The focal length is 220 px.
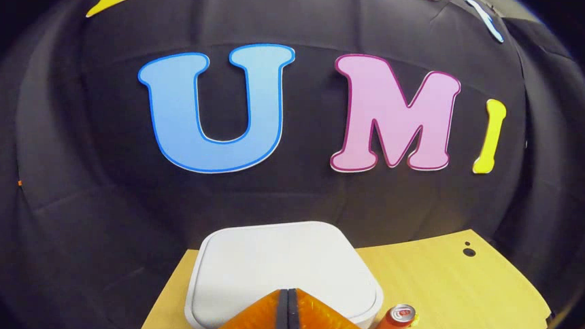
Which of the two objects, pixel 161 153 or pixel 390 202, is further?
pixel 390 202

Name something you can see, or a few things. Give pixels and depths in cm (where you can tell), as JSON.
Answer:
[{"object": "tabletop", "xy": [465, 296]}, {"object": "garbage bin lid", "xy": [281, 263], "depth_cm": 24.1}]

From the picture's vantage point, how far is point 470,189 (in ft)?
1.872

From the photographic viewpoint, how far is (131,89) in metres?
0.363

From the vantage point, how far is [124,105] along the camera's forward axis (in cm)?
37.4

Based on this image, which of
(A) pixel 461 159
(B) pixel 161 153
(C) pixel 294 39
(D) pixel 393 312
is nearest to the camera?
(D) pixel 393 312

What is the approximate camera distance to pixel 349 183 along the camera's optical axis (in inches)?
20.88

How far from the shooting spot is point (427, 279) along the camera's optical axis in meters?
0.468

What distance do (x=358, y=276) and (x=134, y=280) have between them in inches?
31.11

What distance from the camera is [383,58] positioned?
0.411 metres

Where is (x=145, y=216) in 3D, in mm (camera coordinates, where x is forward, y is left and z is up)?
(502, 422, -156)

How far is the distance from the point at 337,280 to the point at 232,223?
0.410 meters

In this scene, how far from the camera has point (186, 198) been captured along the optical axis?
0.499 meters

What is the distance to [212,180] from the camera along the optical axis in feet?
1.603

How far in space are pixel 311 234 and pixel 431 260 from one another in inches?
21.81

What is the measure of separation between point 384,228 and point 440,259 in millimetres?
261

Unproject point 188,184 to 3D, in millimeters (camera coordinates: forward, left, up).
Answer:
(483, 251, -50)

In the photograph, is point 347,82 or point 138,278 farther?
point 138,278
